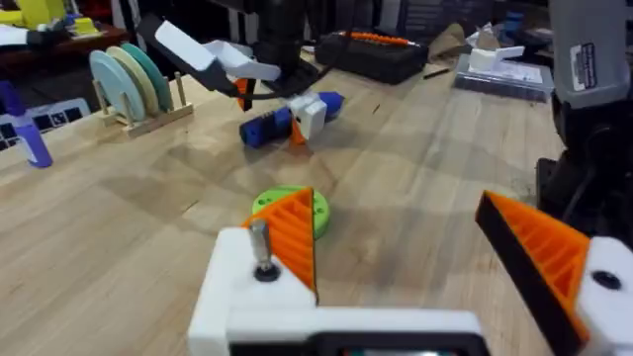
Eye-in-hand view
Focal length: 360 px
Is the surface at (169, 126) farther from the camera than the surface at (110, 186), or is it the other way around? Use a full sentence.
Of the surface at (169, 126) and the surface at (110, 186), the more distant from the viewpoint is the surface at (169, 126).

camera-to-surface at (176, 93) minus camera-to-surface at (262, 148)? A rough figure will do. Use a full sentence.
The front-to-back separation from the surface at (262, 148) back to the surface at (176, 93) is 157 mm.

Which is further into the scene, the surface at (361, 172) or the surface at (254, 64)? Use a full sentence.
Between the surface at (361, 172) and the surface at (254, 64), the one lying at greater depth is the surface at (361, 172).

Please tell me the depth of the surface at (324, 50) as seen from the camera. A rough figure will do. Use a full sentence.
The estimated depth of the surface at (324, 50) from the camera is 854 mm.

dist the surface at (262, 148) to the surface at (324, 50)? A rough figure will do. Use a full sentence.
As the crow flies, the surface at (262, 148) to the surface at (324, 50) is 413 mm.

